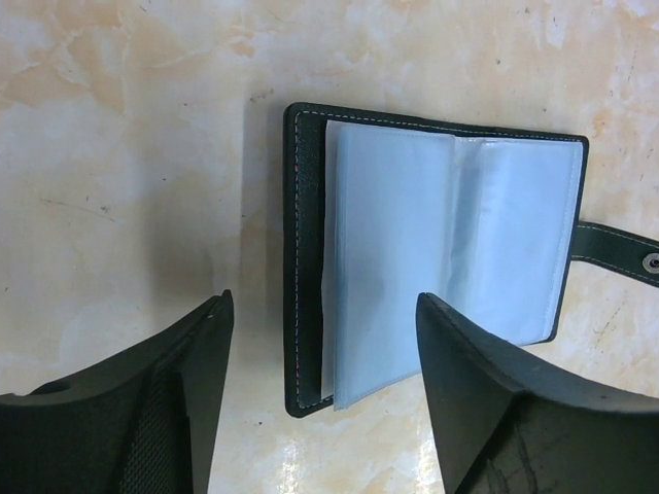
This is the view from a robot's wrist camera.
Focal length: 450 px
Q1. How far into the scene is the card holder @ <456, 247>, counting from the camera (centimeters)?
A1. Somewhere near 18.8cm.

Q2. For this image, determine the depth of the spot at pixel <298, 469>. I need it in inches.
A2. Depth: 7.3in.

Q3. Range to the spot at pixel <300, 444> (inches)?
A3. Roughly 7.2in from the viewpoint.

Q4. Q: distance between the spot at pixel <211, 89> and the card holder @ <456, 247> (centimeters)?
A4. approx 11.4cm

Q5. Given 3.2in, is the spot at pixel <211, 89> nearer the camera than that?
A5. no

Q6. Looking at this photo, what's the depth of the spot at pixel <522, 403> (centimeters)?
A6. Somewhere near 7.0cm.

